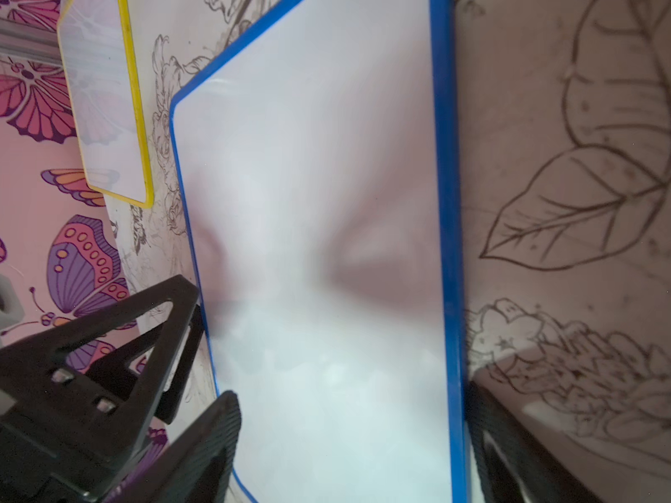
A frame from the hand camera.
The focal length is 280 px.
**Question:** I need the actual distance from the surface at 349,257 to the surface at 238,230, not the on-screen one. Report lengths in cm.
**Answer:** 8.9 cm.

**Question:** I need the actual distance from the surface at 279,341 to the surface at 641,60, not the on-screen one. Report lengths in cm.
**Answer:** 17.7 cm.

**Question:** I need the actual distance from the surface at 581,266 to the surface at 331,201, not the on-screen one. Report lengths in cm.
**Answer:** 8.9 cm.

**Question:** What is the distance between the camera and the surface at 279,341, in cm?
**Answer:** 17.3 cm.

**Question:** The surface at 349,257 closer than 20 cm to the lens? True or false?
**Answer:** True.

**Question:** Identify whichever of the surface at 238,230 and the surface at 581,266 lies farther from the camera.
**Answer:** The surface at 238,230.

**Question:** Measure how much further back the surface at 201,117 is relative to the surface at 331,201. Report lengths in cm.
**Answer:** 6.5 cm.

**Question:** please estimate depth for the surface at 641,60
Report lengths in cm.
**Answer:** 5.5 cm.

